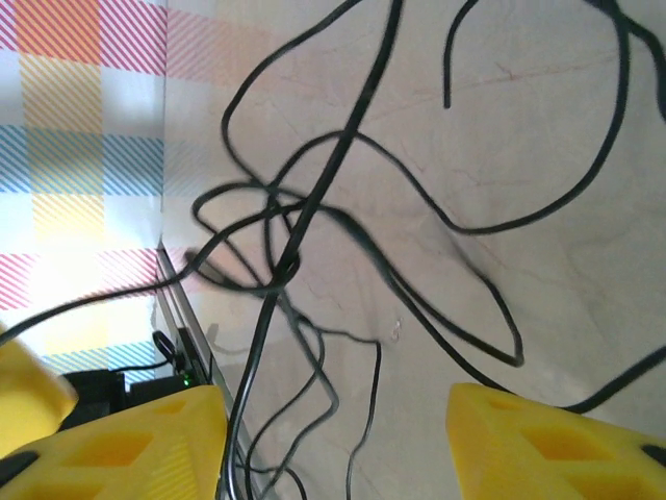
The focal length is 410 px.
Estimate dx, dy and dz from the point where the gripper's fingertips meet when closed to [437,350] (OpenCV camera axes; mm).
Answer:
(35, -2, 42)

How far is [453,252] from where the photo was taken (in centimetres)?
12.7

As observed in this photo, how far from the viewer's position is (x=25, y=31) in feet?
1.597

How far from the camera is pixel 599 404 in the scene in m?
0.092

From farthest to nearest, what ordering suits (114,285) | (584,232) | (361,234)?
(114,285)
(361,234)
(584,232)

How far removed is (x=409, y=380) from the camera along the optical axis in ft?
0.484

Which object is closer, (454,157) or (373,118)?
(454,157)

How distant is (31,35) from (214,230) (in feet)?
1.235

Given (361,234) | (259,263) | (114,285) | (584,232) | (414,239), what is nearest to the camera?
(584,232)

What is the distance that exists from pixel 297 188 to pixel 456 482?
151 millimetres

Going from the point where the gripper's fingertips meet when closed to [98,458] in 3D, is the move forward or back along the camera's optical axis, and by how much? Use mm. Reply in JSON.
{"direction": "back", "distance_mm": 24}

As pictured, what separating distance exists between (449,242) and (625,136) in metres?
0.054

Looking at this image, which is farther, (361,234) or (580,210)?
(361,234)

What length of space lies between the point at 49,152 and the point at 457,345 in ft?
1.989

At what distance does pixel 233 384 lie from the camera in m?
0.331

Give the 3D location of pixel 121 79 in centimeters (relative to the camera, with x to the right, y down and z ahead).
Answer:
(-28.2, -23.4, 55.2)

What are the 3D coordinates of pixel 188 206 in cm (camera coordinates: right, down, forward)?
(-15.1, -4.9, 44.4)

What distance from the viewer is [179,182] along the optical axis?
482mm

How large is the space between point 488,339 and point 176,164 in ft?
1.517

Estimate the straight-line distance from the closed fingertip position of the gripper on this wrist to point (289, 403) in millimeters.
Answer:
156

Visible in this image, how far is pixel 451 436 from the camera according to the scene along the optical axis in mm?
88

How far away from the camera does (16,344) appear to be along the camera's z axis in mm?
92

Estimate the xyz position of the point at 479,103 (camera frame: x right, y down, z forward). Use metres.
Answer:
(0.043, -0.042, 0.117)

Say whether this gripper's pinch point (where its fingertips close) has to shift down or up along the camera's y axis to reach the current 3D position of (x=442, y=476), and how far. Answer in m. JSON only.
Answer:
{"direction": "down", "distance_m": 0.040}

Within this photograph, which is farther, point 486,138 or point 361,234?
point 361,234

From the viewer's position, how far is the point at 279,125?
23.5cm

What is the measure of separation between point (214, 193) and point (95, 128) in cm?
32.2
